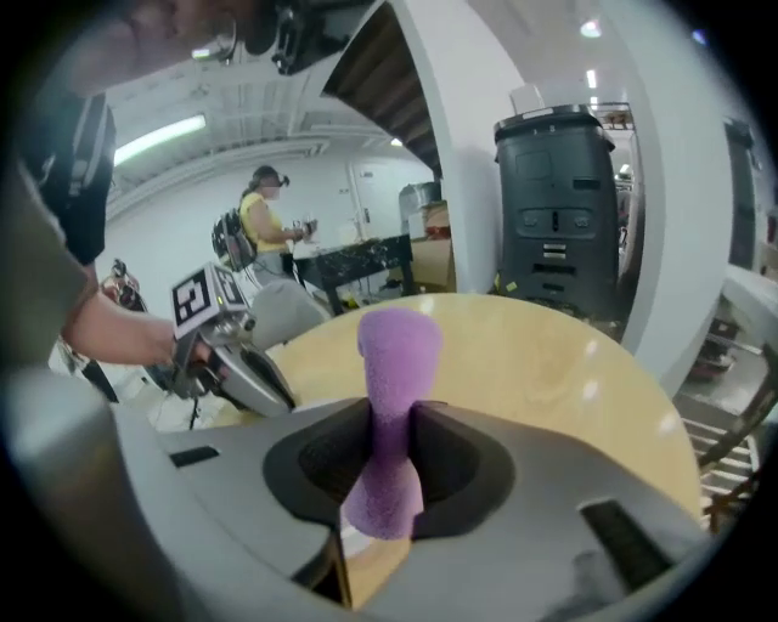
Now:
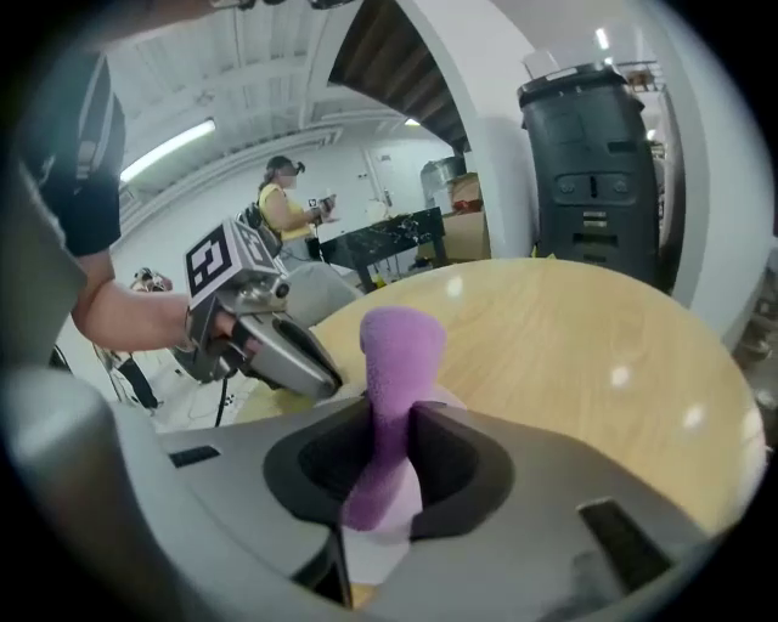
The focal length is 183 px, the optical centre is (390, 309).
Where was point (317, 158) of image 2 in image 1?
[302, 168]
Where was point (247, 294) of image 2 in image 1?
[221, 328]
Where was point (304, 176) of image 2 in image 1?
[288, 189]
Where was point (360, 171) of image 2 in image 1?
[342, 186]
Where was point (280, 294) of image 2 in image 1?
[247, 327]
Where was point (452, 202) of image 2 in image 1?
[425, 226]
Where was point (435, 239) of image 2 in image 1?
[403, 264]
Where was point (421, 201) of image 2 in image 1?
[397, 222]
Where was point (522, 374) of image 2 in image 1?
hidden
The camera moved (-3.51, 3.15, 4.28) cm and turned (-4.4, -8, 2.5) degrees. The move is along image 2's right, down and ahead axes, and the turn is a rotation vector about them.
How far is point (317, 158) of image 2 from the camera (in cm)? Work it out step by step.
Match in image 1: (302, 168)
Lens distortion: too large to triangulate
Depth by eye ≈ 219.4 cm
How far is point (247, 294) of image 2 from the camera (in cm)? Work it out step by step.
Match in image 1: (221, 328)
Lens distortion: too large to triangulate
Depth by eye ≈ 14.5 cm
